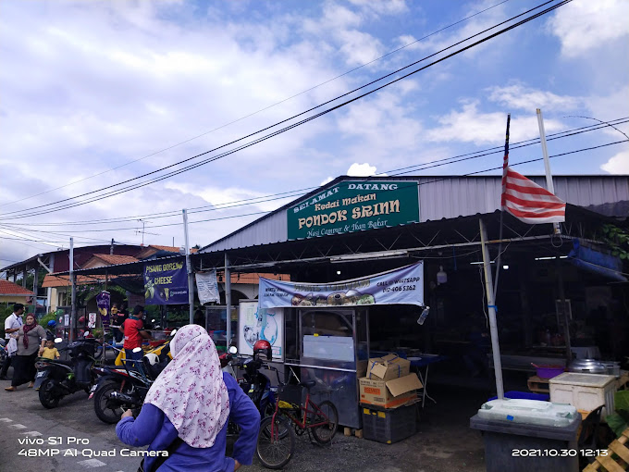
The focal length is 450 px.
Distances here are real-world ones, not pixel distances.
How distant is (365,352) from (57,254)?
30.3 meters

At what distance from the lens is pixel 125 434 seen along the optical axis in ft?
7.49

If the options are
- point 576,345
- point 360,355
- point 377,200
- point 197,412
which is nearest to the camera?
point 197,412

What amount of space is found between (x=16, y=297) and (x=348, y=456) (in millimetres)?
33349

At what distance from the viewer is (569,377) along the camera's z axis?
253 inches

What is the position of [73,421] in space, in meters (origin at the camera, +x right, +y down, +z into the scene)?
(-4.39, 3.38, 8.14)

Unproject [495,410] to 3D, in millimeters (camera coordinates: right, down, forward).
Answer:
(1886, 1819, 4660)

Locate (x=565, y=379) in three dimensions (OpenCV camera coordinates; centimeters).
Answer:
(348, 199, 619)

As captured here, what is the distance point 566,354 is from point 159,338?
33.3 feet

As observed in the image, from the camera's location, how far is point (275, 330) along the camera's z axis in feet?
29.2

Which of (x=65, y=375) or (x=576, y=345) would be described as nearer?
(x=65, y=375)

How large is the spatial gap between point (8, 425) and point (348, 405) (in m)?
5.95

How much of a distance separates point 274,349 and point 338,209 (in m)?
6.19

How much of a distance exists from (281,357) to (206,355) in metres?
6.34

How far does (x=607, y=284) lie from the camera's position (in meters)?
11.9

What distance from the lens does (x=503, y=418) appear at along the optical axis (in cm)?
452

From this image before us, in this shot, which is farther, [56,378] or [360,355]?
[56,378]

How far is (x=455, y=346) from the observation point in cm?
1409

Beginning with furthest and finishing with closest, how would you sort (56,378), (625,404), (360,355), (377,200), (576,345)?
(377,200), (576,345), (56,378), (360,355), (625,404)

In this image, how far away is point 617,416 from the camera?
5223mm

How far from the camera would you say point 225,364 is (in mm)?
6977

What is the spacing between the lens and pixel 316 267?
13.7 metres

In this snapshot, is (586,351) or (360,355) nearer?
(360,355)
